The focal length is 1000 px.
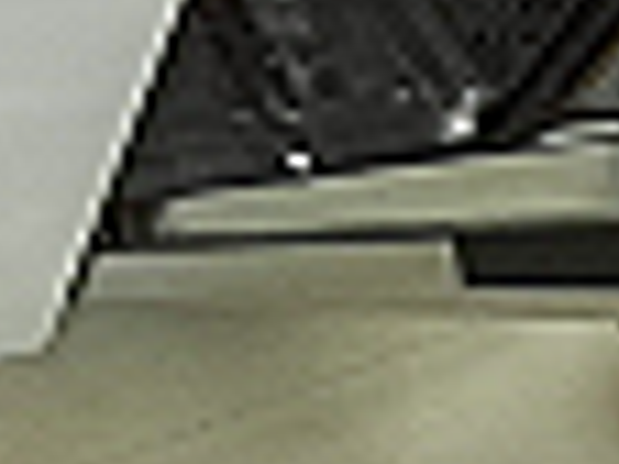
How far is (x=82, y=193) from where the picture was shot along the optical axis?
84.1cm

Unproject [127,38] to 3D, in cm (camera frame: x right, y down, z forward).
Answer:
(-11.9, -13.2, 71.9)

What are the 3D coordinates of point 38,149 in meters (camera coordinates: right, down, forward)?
(-0.191, -0.060, 0.780)

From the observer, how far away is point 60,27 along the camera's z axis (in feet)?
2.245

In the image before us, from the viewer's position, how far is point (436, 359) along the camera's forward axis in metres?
1.286

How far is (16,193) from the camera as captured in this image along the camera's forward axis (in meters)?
0.808

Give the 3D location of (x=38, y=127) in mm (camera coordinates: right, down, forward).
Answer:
(-186, -74, 759)

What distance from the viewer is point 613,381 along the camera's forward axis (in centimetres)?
139.1

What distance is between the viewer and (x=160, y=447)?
107.9 cm

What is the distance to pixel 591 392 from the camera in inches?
53.46

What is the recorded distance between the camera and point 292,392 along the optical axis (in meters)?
1.177

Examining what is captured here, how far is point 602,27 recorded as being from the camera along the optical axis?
3.418 ft
